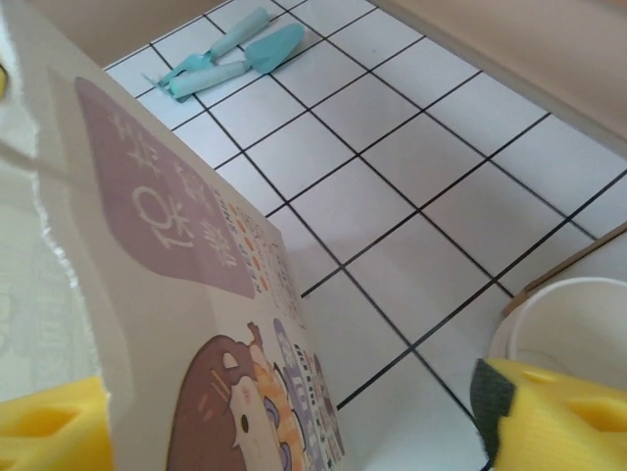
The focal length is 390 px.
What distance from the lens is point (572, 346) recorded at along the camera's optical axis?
0.245 m

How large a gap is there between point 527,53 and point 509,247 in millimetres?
255

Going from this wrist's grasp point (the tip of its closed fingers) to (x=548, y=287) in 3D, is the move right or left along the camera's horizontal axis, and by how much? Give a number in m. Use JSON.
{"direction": "right", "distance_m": 0.114}

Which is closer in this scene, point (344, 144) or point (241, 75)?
point (344, 144)

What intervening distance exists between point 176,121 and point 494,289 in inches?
17.24

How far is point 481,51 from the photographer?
49.8 centimetres

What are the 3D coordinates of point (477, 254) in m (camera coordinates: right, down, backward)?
(0.157, 0.014, -0.368)

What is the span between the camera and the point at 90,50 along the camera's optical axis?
0.635m

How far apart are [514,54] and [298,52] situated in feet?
0.926

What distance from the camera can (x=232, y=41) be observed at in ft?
1.852

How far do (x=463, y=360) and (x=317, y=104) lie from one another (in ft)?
1.130

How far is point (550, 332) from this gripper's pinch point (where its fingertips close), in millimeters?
210

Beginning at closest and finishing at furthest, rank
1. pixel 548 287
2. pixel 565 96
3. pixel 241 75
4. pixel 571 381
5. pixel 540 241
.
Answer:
1. pixel 571 381
2. pixel 548 287
3. pixel 540 241
4. pixel 565 96
5. pixel 241 75

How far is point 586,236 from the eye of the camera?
360 millimetres

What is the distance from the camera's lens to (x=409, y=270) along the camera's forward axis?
0.371 meters

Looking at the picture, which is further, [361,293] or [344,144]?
[344,144]

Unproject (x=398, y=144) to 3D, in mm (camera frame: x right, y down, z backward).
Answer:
(98, -109, -444)

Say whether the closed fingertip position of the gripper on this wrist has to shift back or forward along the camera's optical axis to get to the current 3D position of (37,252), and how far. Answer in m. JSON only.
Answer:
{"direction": "forward", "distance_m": 0.108}

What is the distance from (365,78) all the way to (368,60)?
0.036 m

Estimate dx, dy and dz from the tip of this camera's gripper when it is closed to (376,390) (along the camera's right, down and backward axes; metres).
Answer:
(0.051, 0.092, -0.232)

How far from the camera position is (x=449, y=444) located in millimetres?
299

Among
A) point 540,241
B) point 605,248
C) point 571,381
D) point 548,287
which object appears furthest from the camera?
point 540,241

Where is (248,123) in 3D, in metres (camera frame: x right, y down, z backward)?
(-0.083, -0.149, -0.497)

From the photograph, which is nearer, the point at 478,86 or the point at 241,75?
the point at 478,86

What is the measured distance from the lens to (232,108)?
1.689 ft

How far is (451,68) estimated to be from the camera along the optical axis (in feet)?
1.608

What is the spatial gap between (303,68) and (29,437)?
1.770ft
